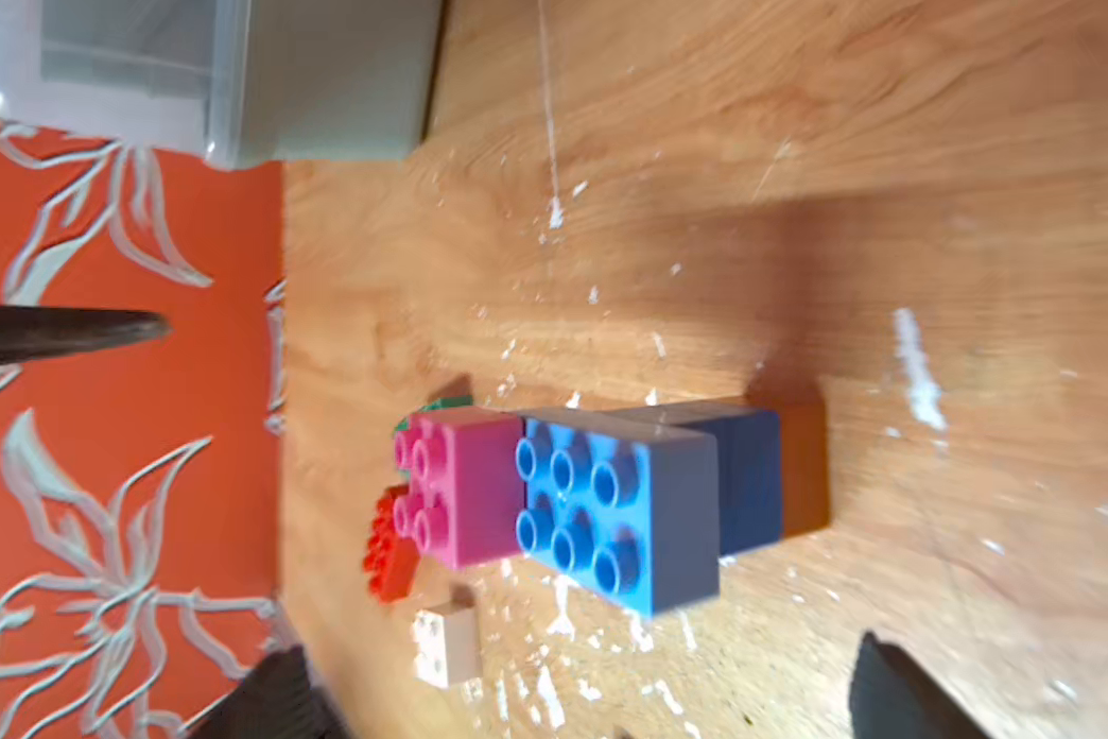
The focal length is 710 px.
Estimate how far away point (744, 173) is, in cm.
22.4
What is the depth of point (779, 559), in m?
0.210
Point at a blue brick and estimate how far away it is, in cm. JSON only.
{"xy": [619, 518], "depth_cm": 14.6}
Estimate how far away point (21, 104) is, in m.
0.328
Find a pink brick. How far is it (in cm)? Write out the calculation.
Location: (456, 447)
Edges: (410, 488), (523, 488)
Span in pixels = 523 - 410 = 113 px
Physical span ≈ 2.9 cm
Depth = focal length × physical span / span in pixels = 710 × 2.9 / 113 = 18.2 cm
